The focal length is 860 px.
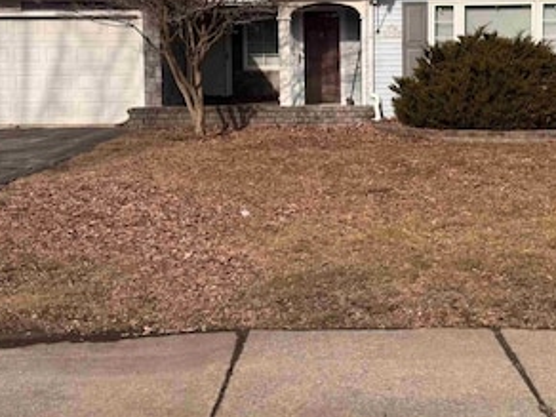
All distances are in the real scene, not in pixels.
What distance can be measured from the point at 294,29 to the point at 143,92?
315 cm

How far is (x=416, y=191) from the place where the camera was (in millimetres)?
8654

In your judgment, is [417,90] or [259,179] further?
[417,90]

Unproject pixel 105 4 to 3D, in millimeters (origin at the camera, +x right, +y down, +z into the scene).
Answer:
(-3072, -3643, 15225)

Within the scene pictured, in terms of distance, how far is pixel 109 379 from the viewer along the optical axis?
4.21 meters

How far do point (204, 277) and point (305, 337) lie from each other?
136cm

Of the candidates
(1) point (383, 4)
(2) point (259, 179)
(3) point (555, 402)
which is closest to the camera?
(3) point (555, 402)

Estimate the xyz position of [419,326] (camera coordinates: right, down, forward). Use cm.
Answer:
(79, 64, 478)

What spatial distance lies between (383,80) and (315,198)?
7.65 m

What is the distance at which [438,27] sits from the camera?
15.2m

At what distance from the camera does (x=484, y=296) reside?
523 centimetres

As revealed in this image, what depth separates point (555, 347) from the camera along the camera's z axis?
440cm

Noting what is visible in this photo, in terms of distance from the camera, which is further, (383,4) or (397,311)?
(383,4)

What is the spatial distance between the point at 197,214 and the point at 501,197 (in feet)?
9.58

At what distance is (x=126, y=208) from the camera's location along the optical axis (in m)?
8.10

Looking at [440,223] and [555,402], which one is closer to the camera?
[555,402]

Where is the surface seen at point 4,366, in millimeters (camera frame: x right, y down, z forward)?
(-1341, 766, 4448)

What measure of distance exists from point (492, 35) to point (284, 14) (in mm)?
3879

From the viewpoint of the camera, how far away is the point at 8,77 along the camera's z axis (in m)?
16.6

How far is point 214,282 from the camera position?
571 cm

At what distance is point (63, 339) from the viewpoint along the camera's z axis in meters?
4.81

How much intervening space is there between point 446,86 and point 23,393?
9659 millimetres

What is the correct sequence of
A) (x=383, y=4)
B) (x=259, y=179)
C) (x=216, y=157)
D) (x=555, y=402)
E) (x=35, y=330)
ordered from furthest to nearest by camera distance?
(x=383, y=4) > (x=216, y=157) > (x=259, y=179) > (x=35, y=330) > (x=555, y=402)
